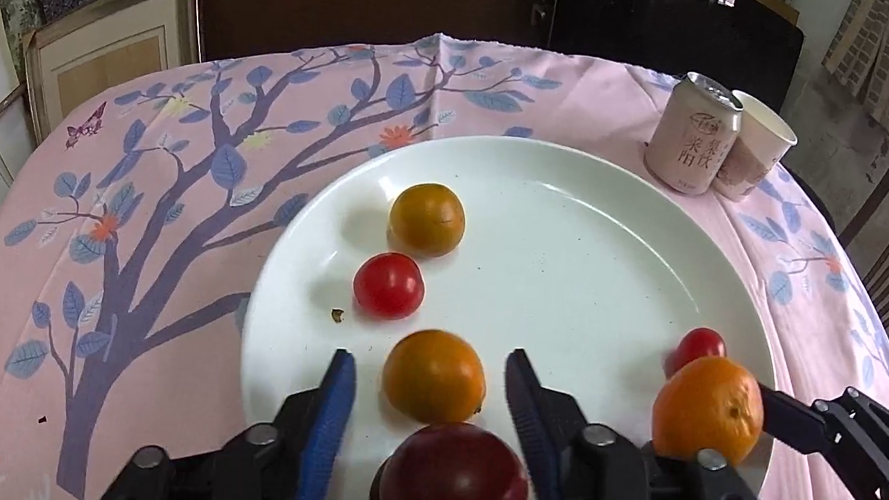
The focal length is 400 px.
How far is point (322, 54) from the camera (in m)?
0.358
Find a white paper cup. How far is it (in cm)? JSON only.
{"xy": [739, 163], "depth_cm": 25.0}
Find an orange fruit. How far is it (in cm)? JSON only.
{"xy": [433, 377], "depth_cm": 12.3}
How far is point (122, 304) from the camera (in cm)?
17.5
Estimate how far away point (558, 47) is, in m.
0.836
